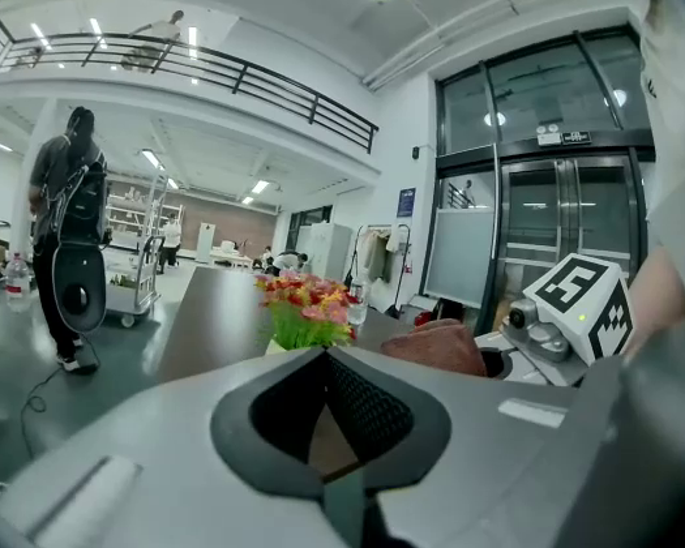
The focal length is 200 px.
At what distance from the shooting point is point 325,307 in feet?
0.879

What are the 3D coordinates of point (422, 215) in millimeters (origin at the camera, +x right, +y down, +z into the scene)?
(1158, -817, 2679)

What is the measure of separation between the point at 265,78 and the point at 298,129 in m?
1.126

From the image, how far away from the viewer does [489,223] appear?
7.293ft

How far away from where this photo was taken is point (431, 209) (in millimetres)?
2788

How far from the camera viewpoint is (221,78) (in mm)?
1727

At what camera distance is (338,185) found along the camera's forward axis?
426.4 centimetres

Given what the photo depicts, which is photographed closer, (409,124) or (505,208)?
(505,208)

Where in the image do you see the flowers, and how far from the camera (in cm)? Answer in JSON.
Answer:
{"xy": [307, 302], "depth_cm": 28.8}

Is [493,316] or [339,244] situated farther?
[339,244]

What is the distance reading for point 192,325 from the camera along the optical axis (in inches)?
15.43

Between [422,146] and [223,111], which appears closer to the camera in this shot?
[223,111]

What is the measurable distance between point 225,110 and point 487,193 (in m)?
3.704

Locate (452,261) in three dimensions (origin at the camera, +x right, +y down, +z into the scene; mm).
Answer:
(1557, -151, 2636)

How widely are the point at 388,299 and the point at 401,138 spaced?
9.100 feet

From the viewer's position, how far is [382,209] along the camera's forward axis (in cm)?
327.0

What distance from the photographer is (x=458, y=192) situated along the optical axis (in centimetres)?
259.6

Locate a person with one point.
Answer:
(48, 180)

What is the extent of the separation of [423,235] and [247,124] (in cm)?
293.7
